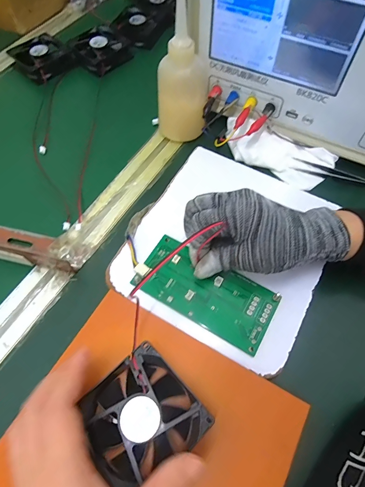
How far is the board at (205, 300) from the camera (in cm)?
30.0
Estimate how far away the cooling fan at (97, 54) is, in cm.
51.0
